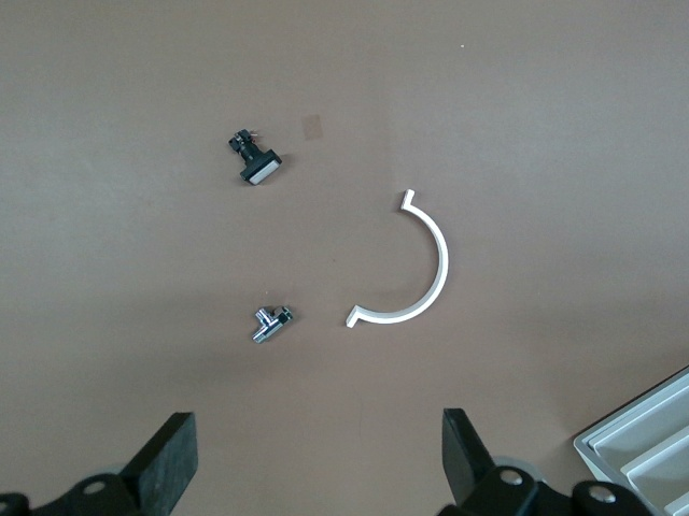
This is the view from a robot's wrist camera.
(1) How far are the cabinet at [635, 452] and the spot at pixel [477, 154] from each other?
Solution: 44.6 cm
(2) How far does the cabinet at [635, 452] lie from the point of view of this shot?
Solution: 54.7 cm
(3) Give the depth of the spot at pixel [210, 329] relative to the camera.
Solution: 56.4 cm
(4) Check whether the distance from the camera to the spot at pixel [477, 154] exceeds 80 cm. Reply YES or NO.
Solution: NO
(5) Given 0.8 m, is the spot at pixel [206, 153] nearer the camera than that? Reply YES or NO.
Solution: YES
